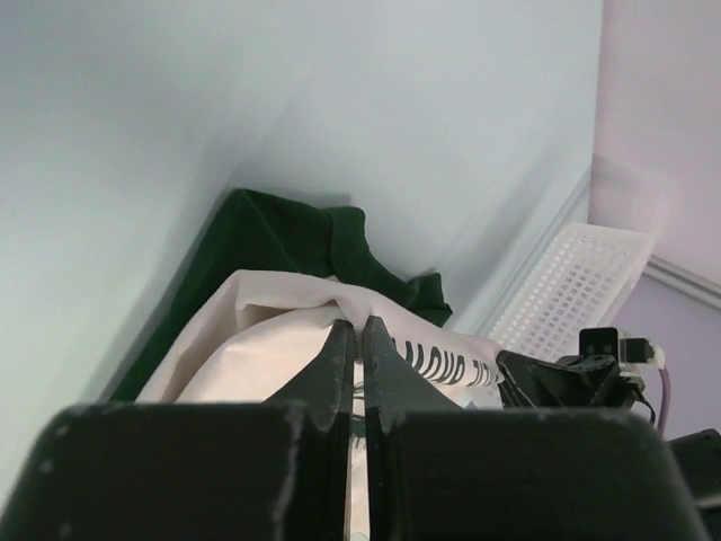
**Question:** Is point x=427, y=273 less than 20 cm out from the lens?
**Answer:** no

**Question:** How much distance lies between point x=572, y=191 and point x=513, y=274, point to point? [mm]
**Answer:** 130 mm or so.

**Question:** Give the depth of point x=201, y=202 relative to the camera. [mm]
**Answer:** Roughly 166 mm from the viewpoint.

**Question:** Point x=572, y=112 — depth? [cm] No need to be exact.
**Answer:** The camera is 41 cm from point x=572, y=112.

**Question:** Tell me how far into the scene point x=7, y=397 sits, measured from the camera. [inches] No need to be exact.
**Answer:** Close to 6 in.

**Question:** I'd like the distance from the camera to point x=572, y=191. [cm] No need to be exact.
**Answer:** Looks like 54 cm.

